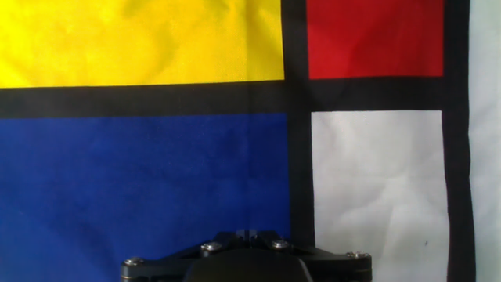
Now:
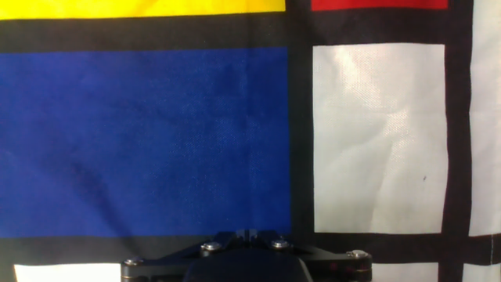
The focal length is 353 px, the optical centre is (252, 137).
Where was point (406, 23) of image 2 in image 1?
[402, 90]
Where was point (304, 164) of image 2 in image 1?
[304, 227]
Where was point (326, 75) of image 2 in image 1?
[325, 140]
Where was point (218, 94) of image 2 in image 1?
[219, 157]
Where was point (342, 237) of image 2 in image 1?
out of view
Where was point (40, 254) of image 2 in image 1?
out of view
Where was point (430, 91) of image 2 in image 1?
[428, 156]
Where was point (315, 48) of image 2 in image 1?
[313, 114]
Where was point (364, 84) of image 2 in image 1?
[362, 148]
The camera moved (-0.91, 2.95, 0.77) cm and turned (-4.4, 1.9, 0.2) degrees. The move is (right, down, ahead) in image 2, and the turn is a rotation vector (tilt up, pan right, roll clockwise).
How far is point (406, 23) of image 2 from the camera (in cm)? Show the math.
In image 1: (402, 90)
Lens distortion: small
With the camera's turn undone = (402, 90) rotated by (4.4, -1.9, -0.2) degrees = (390, 62)
Disparity in y = 62 - 23 = 39 px
Pixels from centre = 62 - 137 = -75 px
Depth = (focal length * move down - pixels from centre * move ahead) / disparity = (353 * 2.95 - (-75) * 0.77) / 39 = (1041.35 - (-57.75)) / 39 = 1099.1 / 39 = 28.2 cm
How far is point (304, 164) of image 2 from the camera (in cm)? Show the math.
In image 1: (304, 227)
Lens distortion: small
With the camera's turn undone = (304, 227) rotated by (4.4, -1.9, -0.2) degrees = (292, 198)
Disparity in y = 198 - 164 = 34 px
Pixels from centre = 198 - 137 = 61 px
Depth = (focal length * move down - pixels from centre * move ahead) / disparity = (353 * 2.95 - 61 * 0.77) / 34 = (1041.35 - 46.97) / 34 = 994.38 / 34 = 29.2 cm
